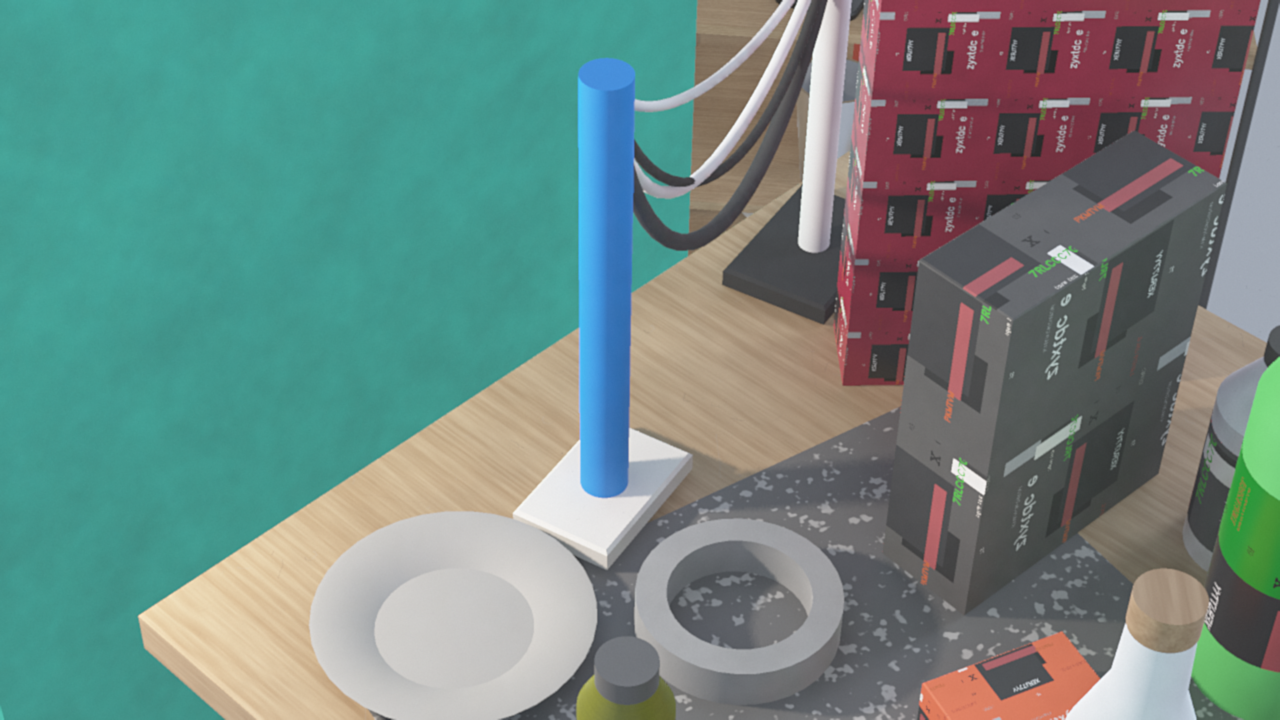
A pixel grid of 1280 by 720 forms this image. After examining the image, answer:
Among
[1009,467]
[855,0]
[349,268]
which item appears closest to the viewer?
[1009,467]

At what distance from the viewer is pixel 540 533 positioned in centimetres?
121.8

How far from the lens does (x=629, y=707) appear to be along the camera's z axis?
103.6cm

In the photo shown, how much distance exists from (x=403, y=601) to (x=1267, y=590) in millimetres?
439

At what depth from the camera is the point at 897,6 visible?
115.5 centimetres

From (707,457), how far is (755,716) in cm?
18.8

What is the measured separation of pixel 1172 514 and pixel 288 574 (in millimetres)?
486

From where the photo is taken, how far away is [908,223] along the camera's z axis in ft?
4.100

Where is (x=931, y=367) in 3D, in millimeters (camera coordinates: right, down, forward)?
(144, 4, 1122)

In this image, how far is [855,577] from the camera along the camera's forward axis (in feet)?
3.991

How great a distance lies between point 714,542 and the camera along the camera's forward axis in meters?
1.201

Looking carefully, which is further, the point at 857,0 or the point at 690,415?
the point at 857,0

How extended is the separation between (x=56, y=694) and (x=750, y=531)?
0.515 metres

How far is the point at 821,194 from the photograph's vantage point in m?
1.368

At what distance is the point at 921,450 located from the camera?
1159mm

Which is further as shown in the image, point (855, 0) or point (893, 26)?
point (855, 0)

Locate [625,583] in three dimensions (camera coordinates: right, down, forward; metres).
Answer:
(-0.008, 0.119, 1.211)
